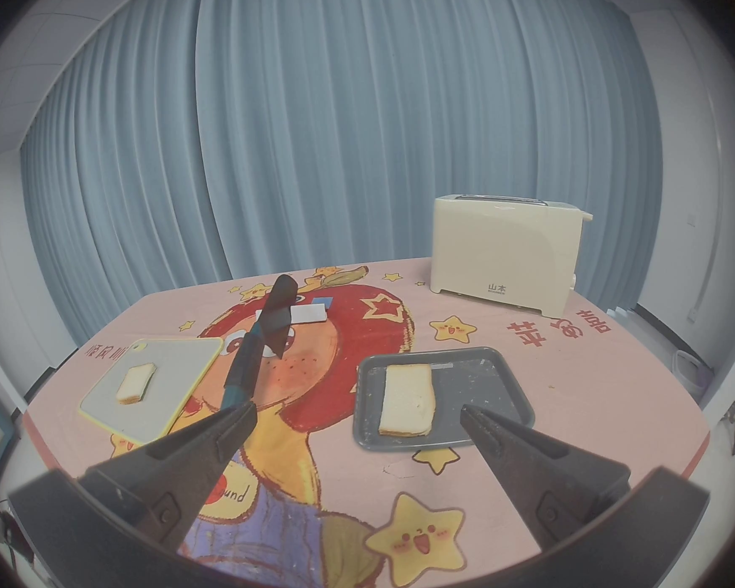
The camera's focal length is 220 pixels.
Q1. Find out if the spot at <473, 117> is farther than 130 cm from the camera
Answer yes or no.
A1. No

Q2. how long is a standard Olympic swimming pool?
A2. 50 metres

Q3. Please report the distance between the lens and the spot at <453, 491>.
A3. Around 11.8 cm.

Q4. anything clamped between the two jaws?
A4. no, nothing clamped

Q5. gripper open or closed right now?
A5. The gripper is open.

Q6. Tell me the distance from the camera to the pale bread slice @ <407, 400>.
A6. That's 18.3 cm.

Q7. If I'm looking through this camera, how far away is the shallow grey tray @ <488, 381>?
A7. 20.0 cm from the camera.

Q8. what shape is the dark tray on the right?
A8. It's a rectangle with rounded corners.

